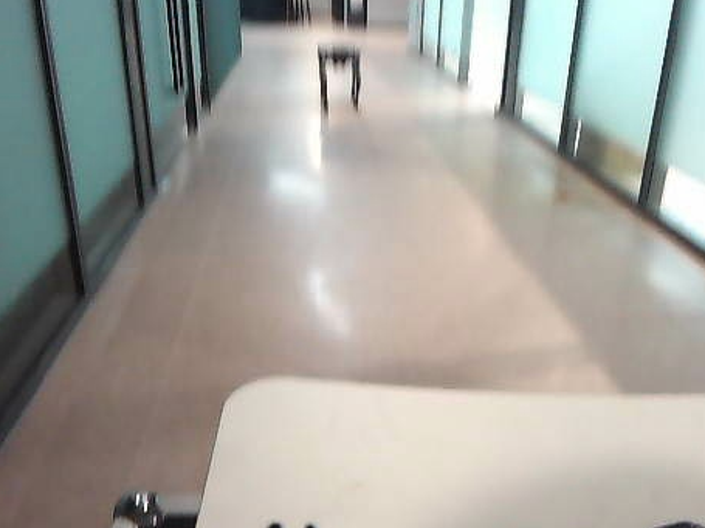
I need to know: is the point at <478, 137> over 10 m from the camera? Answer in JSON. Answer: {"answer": false}
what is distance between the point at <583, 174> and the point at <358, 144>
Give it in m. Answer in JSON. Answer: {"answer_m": 1.35}
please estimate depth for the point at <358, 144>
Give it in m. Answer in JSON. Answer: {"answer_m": 4.37}
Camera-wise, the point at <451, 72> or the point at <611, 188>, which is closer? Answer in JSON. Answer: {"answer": "point at <611, 188>"}
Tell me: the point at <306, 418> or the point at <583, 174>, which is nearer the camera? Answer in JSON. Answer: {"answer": "point at <306, 418>"}
